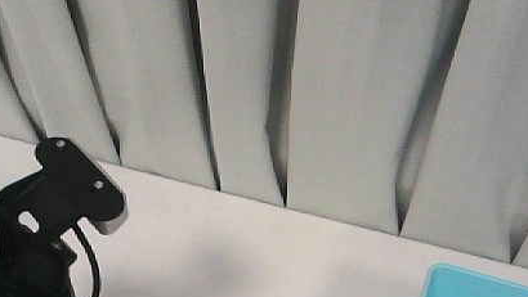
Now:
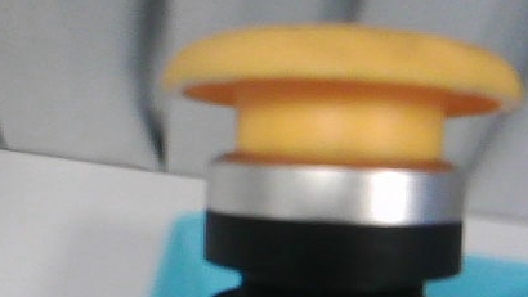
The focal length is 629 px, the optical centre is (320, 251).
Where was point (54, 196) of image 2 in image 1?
[318, 245]
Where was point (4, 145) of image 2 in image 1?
[288, 205]
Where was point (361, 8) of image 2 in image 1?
out of view
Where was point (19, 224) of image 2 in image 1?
[294, 262]
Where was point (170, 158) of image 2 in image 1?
[407, 226]
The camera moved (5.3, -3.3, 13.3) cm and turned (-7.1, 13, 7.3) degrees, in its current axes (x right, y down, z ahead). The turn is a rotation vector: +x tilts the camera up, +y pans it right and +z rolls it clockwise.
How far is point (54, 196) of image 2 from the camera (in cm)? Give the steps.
Match in image 1: (318, 245)
Lens distortion: small
Corrected for the turn = (318, 245) rotated by (7.1, -13, -7.3) degrees = (166, 175)
Disparity in x = 166 − 54 = 112 px
Pixels from centre = 166 − 320 = -154 px
Depth = (focal length × move right − pixels from centre × move ahead) ÷ disparity = (629 × 5.3 − (-154) × 13.3) ÷ 112 = (3333.7 − (-2048.2)) ÷ 112 = 5381.9 ÷ 112 = 48.1 cm
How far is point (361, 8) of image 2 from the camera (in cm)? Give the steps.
Match in image 1: out of view, so can't triangulate
Estimated depth ≈ 37.1 cm
